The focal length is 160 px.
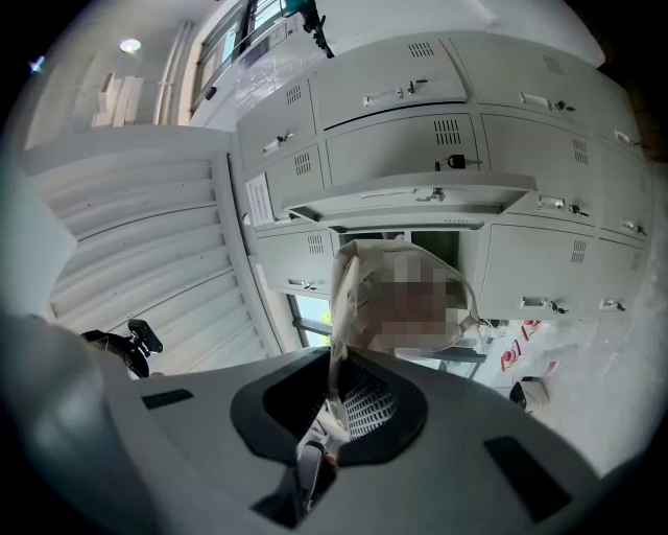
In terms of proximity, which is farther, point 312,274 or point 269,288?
point 269,288

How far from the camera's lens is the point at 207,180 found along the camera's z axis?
124.3cm

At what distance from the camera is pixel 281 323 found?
1.844 metres

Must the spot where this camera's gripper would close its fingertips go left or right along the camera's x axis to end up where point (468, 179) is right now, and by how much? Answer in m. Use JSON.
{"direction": "right", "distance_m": 0.175}

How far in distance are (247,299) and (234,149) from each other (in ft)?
5.264

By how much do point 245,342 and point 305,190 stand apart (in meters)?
1.974

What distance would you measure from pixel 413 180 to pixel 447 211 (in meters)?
0.129

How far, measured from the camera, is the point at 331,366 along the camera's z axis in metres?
0.096

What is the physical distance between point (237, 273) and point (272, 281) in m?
1.113

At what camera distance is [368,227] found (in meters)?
0.457

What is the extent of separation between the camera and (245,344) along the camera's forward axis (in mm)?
1715

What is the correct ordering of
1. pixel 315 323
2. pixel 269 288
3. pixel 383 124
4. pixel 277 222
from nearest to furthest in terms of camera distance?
pixel 383 124 < pixel 277 222 < pixel 269 288 < pixel 315 323

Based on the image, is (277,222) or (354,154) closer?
(354,154)

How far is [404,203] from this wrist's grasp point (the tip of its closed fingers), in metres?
0.275

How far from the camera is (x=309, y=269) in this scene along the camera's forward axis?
2.063 ft

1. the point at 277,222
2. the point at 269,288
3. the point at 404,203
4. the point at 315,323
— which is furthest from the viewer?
the point at 315,323

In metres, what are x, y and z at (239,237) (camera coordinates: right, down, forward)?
(-0.993, -0.313, 1.478)

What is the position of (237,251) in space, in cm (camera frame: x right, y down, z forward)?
(-100.3, -17.0, 146.4)

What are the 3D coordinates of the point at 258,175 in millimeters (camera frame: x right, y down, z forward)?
(-330, -399, 582)

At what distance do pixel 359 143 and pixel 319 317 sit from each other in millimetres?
1821

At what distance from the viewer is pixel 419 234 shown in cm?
72.2

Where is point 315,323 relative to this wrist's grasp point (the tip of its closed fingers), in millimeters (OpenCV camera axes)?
(-241, 647, 1817)

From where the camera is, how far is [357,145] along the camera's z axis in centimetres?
38.5

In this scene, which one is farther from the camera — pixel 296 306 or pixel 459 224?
pixel 296 306

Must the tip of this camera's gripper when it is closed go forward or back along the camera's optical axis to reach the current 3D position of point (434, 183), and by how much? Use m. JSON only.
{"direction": "forward", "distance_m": 0.066}

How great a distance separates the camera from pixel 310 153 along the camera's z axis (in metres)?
0.453

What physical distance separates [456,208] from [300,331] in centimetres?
223.7
